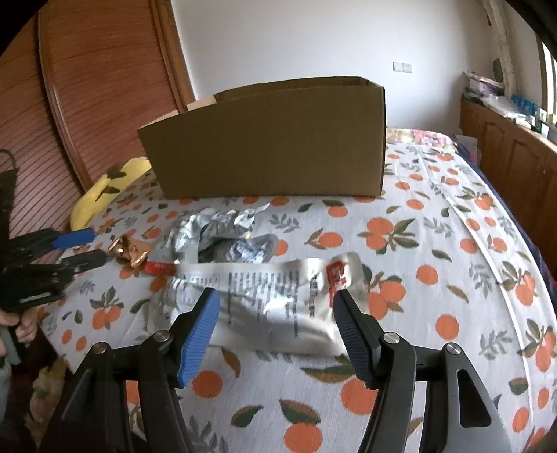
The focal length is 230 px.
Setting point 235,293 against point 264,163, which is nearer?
point 235,293

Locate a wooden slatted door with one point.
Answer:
[98,82]

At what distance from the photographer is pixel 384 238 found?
7.50 inches

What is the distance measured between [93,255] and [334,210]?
25.6 cm

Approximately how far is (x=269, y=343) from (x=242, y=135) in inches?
7.83

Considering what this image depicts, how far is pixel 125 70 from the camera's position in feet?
2.112

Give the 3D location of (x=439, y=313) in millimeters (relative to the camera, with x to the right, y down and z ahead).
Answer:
(116, 61, 123)

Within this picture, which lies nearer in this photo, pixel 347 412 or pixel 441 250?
pixel 347 412

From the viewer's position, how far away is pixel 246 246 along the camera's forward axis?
18.6 cm

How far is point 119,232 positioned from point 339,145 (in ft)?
1.061

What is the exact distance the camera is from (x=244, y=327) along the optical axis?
137mm

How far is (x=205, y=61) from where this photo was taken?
1.664 metres

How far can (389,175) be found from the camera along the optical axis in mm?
276

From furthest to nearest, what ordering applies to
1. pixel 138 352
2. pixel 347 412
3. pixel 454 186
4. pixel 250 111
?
pixel 454 186 → pixel 250 111 → pixel 347 412 → pixel 138 352

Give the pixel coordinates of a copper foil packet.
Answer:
(129, 251)

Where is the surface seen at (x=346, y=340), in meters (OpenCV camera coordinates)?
(0.031, 0.051, 0.090)

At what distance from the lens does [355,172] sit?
22.6 cm

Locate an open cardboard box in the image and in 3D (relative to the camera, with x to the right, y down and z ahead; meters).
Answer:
(275, 147), at (-0.003, -0.083, 0.229)

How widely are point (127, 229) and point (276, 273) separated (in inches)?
9.85

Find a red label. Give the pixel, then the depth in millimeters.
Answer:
[337, 276], 152 millimeters

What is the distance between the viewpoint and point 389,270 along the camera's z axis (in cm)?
16.3

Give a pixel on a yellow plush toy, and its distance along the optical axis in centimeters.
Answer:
[105,188], 57.6 centimeters
